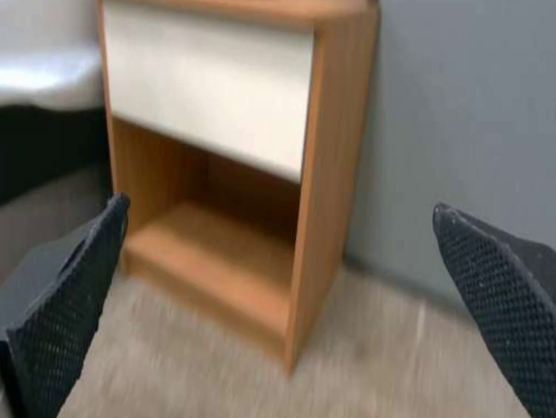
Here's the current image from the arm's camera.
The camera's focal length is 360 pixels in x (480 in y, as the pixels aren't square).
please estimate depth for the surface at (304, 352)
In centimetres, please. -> approx. 60.7 centimetres
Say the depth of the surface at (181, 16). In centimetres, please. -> approx. 47.2 centimetres
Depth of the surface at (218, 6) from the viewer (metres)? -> approx. 0.426 metres
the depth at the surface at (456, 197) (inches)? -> approx. 26.5 inches
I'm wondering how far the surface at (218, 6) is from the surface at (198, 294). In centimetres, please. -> approx. 36.4 centimetres
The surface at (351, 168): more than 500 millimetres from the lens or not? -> yes
